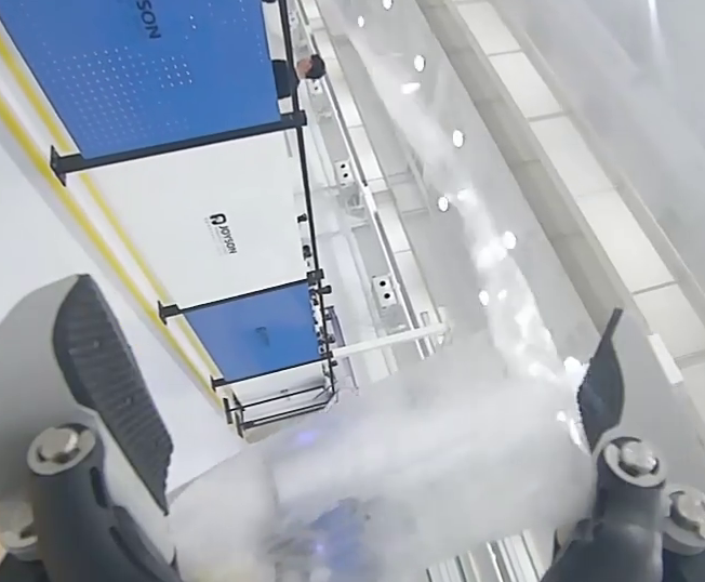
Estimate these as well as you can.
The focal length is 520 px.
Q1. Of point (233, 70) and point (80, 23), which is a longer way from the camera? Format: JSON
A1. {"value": "point (233, 70)"}

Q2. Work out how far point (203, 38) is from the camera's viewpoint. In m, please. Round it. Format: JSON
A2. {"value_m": 2.0}

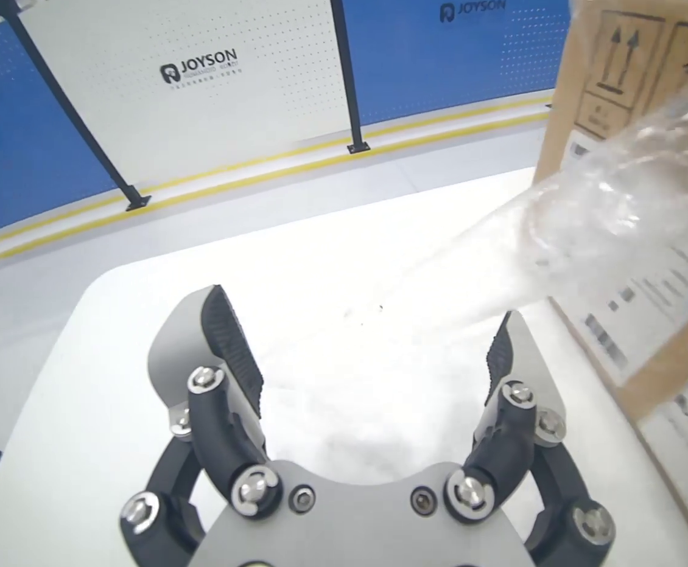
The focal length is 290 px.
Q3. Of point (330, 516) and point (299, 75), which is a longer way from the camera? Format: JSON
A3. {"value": "point (299, 75)"}

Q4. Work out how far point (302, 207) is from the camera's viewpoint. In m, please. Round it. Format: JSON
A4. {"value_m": 1.5}

